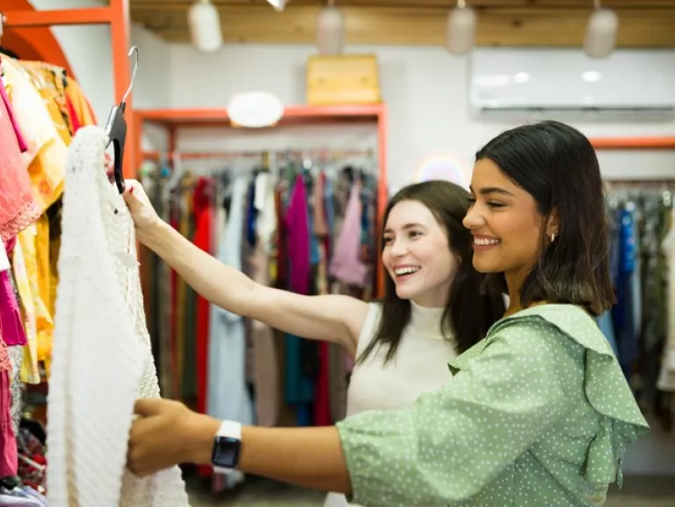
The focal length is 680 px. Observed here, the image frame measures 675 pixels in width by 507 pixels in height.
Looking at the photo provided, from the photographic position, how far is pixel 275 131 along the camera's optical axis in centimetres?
375

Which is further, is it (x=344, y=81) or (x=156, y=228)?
(x=344, y=81)

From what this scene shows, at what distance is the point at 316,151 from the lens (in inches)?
139

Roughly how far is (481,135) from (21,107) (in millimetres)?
2782

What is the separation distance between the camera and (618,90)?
373 cm

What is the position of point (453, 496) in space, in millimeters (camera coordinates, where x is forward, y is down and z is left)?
(858, 308, -146)

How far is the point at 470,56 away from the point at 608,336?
5.41ft

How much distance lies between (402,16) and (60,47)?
1.72 meters

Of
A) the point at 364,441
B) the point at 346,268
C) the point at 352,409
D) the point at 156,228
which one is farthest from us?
the point at 346,268

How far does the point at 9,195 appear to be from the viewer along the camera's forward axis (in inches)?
47.9

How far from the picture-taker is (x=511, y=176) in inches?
42.4

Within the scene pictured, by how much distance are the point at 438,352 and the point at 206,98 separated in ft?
8.37

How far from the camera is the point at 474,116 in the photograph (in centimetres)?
375

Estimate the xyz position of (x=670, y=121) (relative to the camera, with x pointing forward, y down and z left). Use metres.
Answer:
(3.76, -0.74, -1.85)

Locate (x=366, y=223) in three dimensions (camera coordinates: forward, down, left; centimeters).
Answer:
(312, -14, -14)

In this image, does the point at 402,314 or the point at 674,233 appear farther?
the point at 674,233

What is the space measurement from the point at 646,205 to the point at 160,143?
98.8 inches

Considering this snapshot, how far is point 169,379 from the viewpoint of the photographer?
3145 mm

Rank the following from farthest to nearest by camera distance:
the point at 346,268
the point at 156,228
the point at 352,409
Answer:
the point at 346,268, the point at 352,409, the point at 156,228

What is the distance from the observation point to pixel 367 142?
372 cm

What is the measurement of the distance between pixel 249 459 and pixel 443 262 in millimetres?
987

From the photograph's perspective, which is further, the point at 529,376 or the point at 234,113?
the point at 234,113

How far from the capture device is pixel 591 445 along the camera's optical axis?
101 cm
